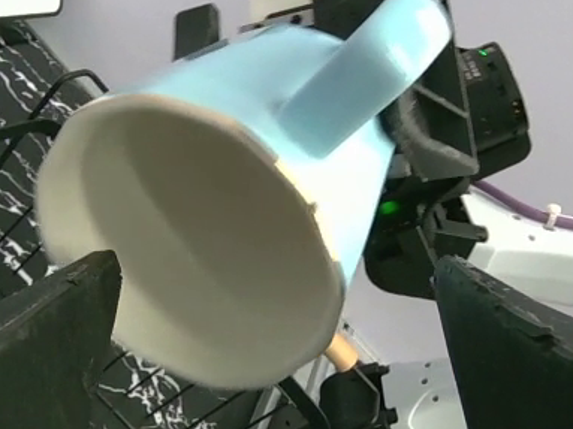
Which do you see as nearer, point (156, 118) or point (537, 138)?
point (156, 118)

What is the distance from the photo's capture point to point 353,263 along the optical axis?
136 millimetres

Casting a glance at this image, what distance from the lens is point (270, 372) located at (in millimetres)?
150

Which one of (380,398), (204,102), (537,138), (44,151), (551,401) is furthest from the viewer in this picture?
(537,138)

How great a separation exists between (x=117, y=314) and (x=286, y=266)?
0.166ft

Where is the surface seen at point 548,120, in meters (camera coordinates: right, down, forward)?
(0.316, -0.114, 0.697)

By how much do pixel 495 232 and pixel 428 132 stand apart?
0.177m

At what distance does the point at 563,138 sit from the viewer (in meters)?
0.703

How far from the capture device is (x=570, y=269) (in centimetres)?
38.9

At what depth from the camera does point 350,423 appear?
0.494 m

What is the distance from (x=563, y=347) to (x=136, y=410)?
0.473m

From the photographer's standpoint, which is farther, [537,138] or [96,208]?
[537,138]

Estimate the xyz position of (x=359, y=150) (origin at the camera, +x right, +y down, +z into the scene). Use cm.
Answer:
(1.9, -1.7, 15.1)

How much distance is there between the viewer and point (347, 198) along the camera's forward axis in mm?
137

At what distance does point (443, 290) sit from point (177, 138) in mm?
75

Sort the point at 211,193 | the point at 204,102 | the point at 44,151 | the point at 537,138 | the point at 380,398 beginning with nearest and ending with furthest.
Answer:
the point at 204,102, the point at 211,193, the point at 380,398, the point at 44,151, the point at 537,138

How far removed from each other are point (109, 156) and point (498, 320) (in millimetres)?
94

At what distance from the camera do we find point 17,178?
1.824 feet

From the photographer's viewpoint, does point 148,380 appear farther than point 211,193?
Yes

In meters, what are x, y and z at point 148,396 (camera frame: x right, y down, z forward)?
(-0.123, 0.162, 0.523)

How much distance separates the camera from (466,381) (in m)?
0.128

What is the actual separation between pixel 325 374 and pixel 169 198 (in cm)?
59.7

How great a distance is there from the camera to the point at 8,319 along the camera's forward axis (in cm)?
9.7
